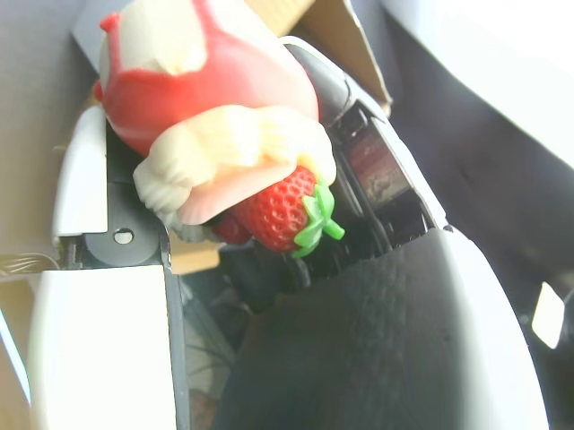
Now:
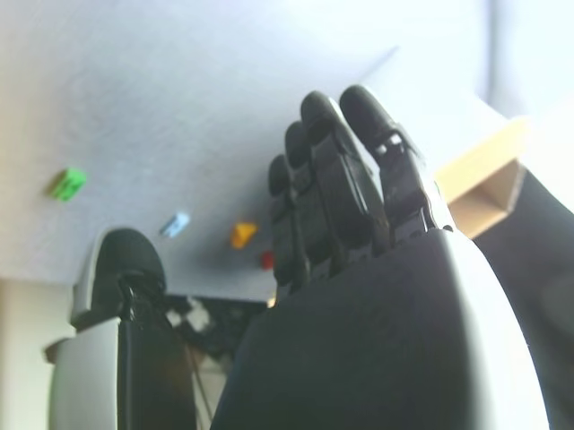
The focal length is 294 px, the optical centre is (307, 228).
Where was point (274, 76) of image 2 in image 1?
out of view
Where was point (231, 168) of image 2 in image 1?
out of view
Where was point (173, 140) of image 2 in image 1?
out of view
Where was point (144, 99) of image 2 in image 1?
out of view
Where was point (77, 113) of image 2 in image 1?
out of view
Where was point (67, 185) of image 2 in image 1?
out of view
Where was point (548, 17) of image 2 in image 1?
out of view
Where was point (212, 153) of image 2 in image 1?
out of view
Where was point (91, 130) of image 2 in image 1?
out of view
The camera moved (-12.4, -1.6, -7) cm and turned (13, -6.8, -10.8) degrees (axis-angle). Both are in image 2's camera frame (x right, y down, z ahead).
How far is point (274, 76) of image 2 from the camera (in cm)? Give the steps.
In image 1: out of view, so can't triangulate
Depth ≈ 27.4 cm
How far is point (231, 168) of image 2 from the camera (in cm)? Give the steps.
In image 1: out of view, so can't triangulate
Depth ≈ 33.9 cm
